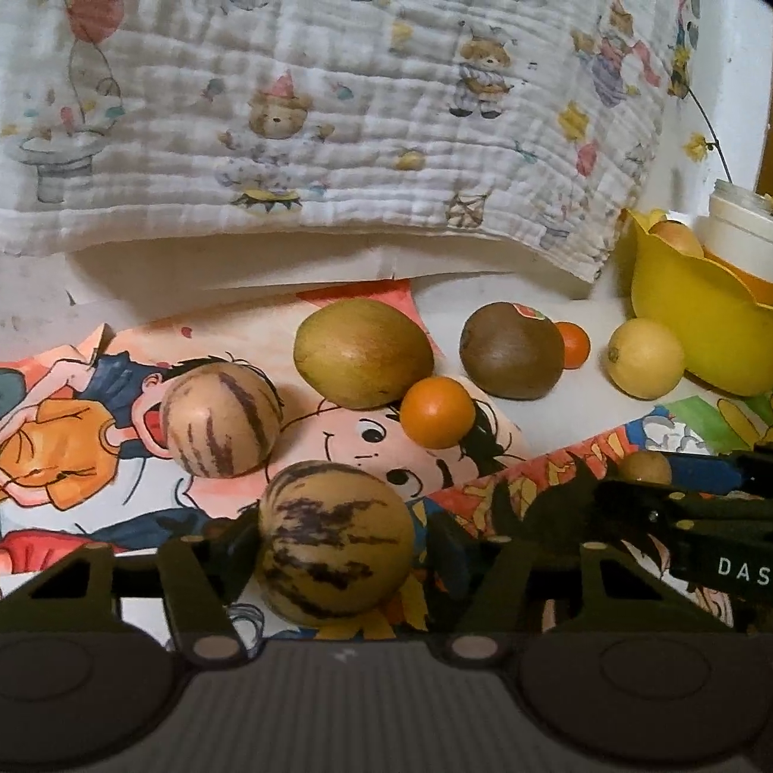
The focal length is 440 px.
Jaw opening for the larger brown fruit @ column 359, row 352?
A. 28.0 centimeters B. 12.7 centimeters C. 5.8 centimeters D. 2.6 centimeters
C.

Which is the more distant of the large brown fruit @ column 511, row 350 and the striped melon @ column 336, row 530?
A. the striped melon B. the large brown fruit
B.

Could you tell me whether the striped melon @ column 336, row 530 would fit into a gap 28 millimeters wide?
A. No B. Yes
A.

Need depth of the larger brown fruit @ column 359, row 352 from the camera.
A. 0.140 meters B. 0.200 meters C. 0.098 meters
B.

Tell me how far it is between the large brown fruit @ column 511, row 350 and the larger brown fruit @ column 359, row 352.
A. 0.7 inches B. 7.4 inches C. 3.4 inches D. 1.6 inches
C.

